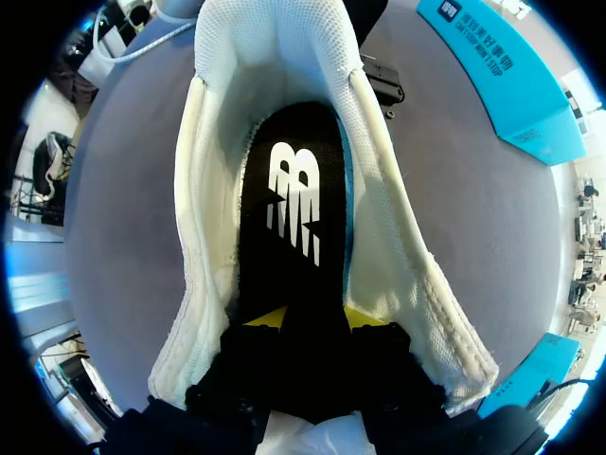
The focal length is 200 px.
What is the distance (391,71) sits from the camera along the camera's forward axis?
0.088 meters

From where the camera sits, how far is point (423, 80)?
15.2cm

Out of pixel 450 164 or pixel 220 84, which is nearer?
pixel 220 84

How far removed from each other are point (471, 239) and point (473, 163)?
0.082 m

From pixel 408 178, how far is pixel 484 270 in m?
0.130

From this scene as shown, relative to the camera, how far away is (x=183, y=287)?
0.408 feet

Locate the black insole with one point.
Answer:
[300,203]

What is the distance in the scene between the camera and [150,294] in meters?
0.120

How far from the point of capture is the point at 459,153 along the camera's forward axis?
0.151 m

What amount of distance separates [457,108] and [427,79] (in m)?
0.050

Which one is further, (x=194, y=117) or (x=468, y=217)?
(x=468, y=217)

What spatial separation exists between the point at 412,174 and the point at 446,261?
0.260 ft

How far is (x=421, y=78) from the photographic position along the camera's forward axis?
6.00 inches

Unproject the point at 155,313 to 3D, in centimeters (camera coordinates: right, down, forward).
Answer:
(-13.9, 7.0, 12.0)

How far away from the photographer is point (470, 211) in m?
0.149

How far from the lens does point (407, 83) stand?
14.9 cm

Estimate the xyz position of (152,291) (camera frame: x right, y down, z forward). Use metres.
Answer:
(-0.138, 0.050, 0.121)

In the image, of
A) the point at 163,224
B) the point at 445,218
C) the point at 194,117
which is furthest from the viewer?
the point at 445,218
